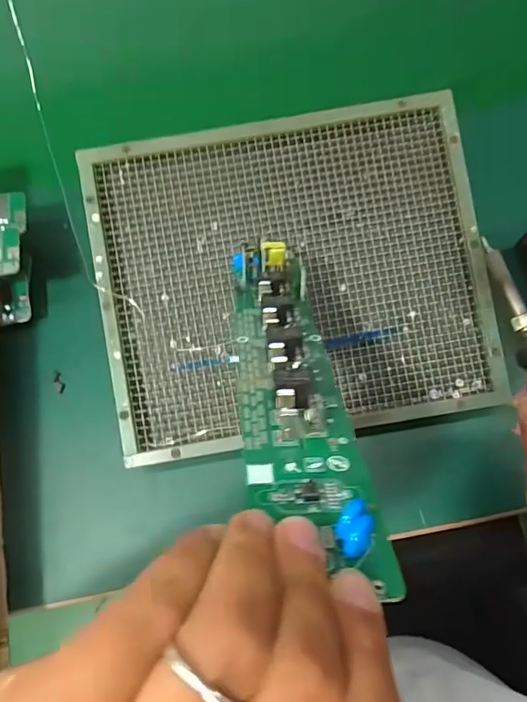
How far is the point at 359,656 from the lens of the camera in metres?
0.115

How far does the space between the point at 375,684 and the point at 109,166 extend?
0.378 meters

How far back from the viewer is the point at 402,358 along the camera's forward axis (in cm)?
37.1

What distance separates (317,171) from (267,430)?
25.5 cm

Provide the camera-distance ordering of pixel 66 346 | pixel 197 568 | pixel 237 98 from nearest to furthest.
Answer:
1. pixel 197 568
2. pixel 66 346
3. pixel 237 98

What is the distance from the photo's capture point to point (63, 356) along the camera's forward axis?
16.55 inches

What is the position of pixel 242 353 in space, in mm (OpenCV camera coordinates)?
(-11, 2, 250)

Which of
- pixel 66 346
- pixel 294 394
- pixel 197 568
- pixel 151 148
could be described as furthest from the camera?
pixel 66 346

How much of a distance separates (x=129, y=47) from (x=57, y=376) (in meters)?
0.715

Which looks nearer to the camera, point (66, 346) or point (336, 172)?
point (336, 172)

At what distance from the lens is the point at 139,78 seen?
0.870m

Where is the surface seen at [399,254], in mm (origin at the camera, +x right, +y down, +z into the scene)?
(108, -77, 376)

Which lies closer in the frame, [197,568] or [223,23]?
[197,568]

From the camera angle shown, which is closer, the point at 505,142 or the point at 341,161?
the point at 341,161

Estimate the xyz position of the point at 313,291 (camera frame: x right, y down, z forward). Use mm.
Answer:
(40, -47, 376)

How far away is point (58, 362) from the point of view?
0.417 metres

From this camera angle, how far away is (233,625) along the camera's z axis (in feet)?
0.345

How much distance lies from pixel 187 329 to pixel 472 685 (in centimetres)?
31.7

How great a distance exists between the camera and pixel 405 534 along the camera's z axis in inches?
14.51

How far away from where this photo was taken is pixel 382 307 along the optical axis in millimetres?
374

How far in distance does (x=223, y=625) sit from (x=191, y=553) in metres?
0.027

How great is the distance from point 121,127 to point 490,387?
0.815 meters

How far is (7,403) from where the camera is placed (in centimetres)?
40.0
